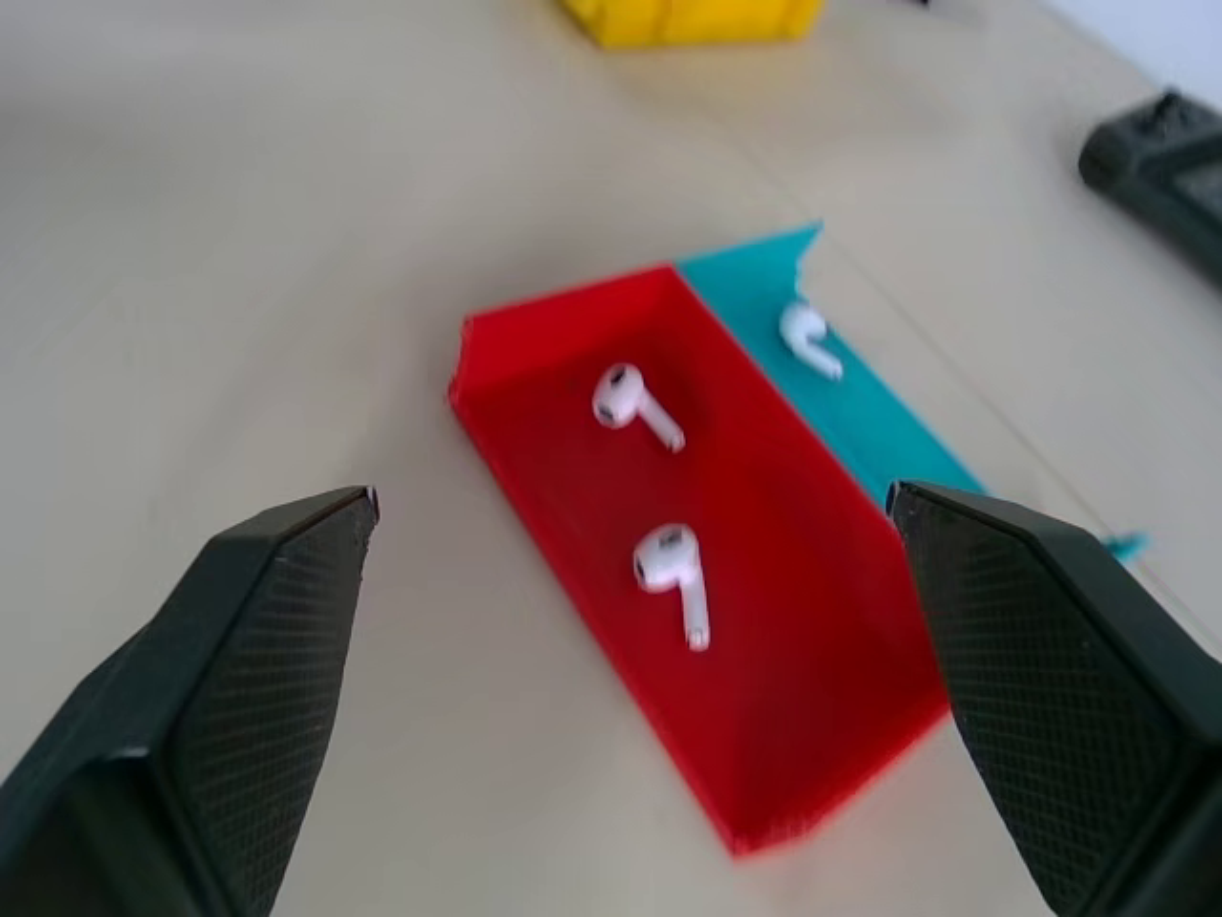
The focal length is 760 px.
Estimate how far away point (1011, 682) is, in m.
0.074
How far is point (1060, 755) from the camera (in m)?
0.067
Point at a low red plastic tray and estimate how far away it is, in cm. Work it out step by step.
Pixel: (783, 516)
Edges: (580, 611), (828, 452)
Size in the image = sqrt((828 - 580)^2 + (611 - 452)^2) = 295 px
Actual size ≈ 8.5 cm
Depth = focal length * actual size / size in the image = 760 * 8.5 / 295 = 21.9 cm
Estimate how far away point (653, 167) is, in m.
0.338
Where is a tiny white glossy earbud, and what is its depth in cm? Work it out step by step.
Pixel: (804, 325)
Edges: (784, 311), (842, 369)
Size in the image = sqrt((842 - 784)^2 + (369 - 311)^2) = 82 px
Actual size ≈ 3.1 cm
Depth = focal length * actual size / size in the image = 760 * 3.1 / 82 = 28.7 cm
